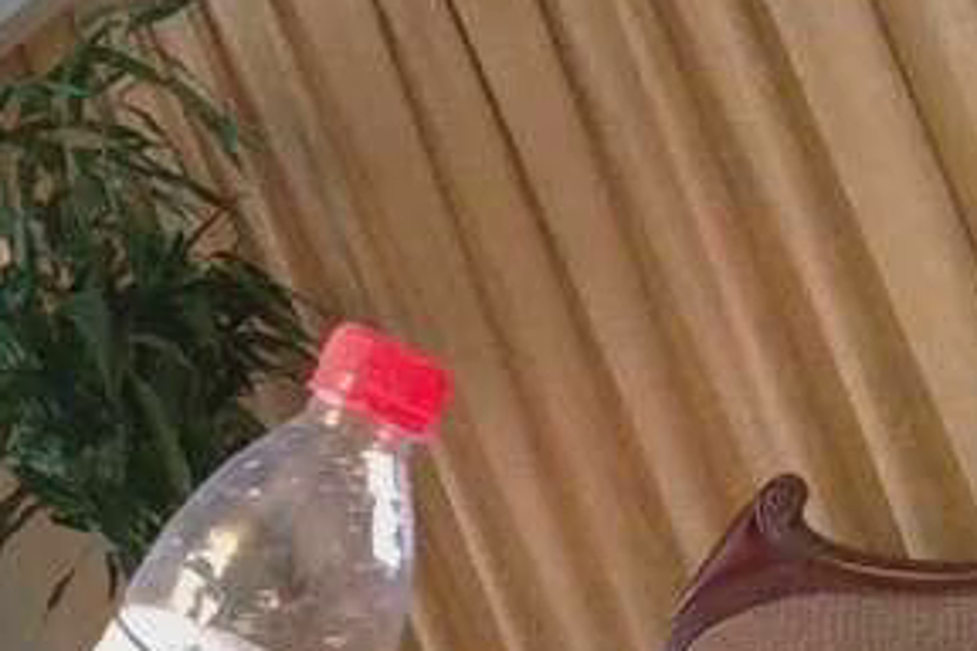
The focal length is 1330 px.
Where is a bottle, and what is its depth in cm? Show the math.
Location: (269, 622)
Edges: (159, 535), (405, 632)
Apparent size = sqrt((405 - 159)^2 + (632 - 535)^2) = 264 px
Actual size: about 6.3 cm
Depth = focal length * actual size / apparent size = 1330 * 6.3 / 264 = 31.7 cm
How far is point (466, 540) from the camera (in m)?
2.773
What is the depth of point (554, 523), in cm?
270.4
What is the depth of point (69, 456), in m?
2.241
